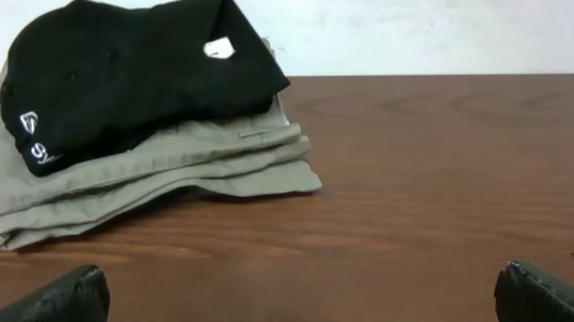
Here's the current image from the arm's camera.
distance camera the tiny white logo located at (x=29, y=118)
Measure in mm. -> 311 millimetres.
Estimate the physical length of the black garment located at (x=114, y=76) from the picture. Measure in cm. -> 23.0 centimetres.
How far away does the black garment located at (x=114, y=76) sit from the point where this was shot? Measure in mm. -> 334 millimetres.
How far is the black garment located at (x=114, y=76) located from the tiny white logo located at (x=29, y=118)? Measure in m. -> 0.069 metres.
